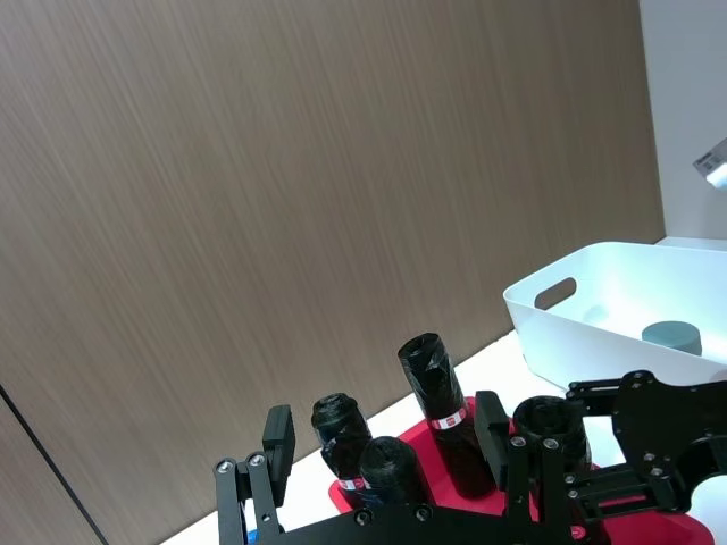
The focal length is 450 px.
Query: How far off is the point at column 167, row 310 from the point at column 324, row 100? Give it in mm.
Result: Estimated: 299 mm.
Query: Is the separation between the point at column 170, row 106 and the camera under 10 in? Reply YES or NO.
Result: NO
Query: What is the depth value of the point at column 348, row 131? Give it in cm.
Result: 54.7 cm or so.
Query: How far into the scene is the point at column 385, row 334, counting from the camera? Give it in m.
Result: Estimated at 0.609 m.
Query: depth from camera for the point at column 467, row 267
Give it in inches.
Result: I'd say 25.7 in.
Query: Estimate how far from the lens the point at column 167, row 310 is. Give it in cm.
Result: I'd say 48.6 cm.
